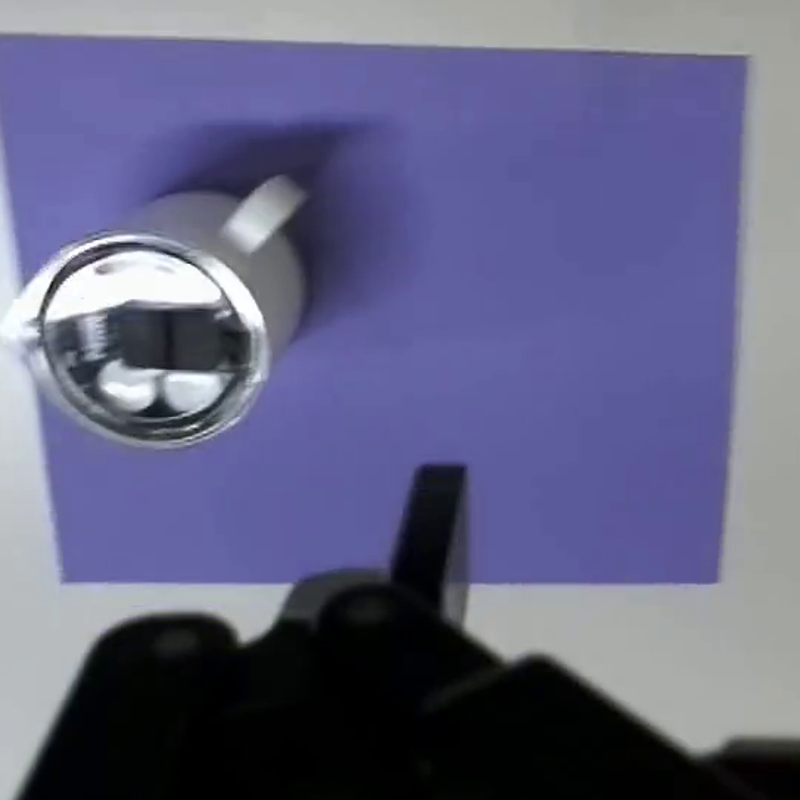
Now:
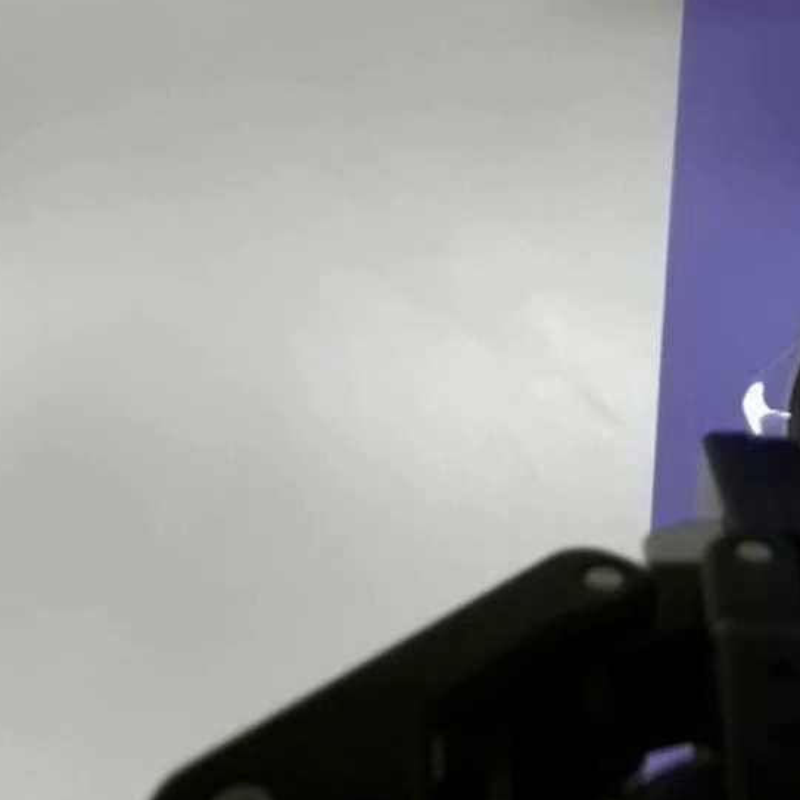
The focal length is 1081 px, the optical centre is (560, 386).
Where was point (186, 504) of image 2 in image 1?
out of view
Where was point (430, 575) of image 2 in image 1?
out of view
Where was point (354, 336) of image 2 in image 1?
out of view
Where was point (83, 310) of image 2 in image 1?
out of view
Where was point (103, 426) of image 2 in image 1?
out of view
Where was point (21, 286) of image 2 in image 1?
out of view
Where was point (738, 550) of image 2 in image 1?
on the gripper
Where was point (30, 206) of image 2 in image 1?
out of view
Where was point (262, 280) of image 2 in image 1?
out of view
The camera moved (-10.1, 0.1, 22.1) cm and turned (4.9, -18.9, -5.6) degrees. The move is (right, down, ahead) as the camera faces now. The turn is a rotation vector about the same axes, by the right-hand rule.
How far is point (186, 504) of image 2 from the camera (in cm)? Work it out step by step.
In image 1: out of view, so can't triangulate
Estimated depth: about 38.5 cm
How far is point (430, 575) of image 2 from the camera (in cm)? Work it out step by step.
In image 1: out of view, so can't triangulate
Estimated depth: about 36.4 cm
